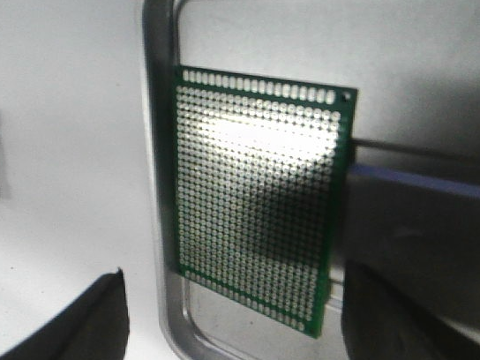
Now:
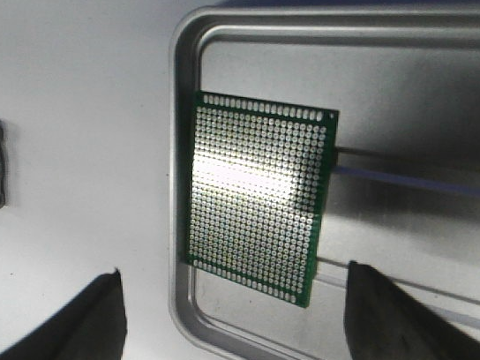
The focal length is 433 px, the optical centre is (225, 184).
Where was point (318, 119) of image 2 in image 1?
[329, 101]
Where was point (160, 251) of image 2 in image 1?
[151, 256]
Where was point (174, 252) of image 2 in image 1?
[162, 262]
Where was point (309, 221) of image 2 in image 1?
[318, 234]
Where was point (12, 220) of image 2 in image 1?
[6, 212]
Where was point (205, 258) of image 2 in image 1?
[197, 269]
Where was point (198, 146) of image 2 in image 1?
[181, 135]
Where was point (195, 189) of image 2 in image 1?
[181, 188]
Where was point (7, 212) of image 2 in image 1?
[0, 203]
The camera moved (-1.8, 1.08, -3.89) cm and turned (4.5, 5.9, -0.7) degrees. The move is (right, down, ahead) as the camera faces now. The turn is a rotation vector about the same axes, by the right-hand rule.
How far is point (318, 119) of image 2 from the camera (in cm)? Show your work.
Same point in image 1: (329, 101)
Lens distortion: small
With the camera's turn undone = (329, 101) rotated by (-4.5, -5.9, 0.7) degrees = (283, 138)
Shift in x = 283 − 318 = -35 px
Pixels from centre = 283 − 225 = 58 px
Depth = (focal length × move right − pixels from centre × move ahead) / shift = (433 × (-1.8) − 58 × (-3.89)) / (-35) = (-779.4 − (-225.62)) / (-35) = -553.78 / (-35) = 15.8 cm
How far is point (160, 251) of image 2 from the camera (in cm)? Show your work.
Same point in image 1: (151, 256)
Lens distortion: small
With the camera's turn undone = (151, 256) rotated by (-4.5, -5.9, 0.7) degrees = (101, 292)
Shift in x = 101 − 160 = -59 px
Pixels from centre = 101 − 225 = -124 px
Depth = (focal length × move right − pixels from centre × move ahead) / shift = (433 × (-1.8) − (-124) × (-3.89)) / (-59) = (-779.4 − 482.36) / (-59) = -1261.76 / (-59) = 21.4 cm
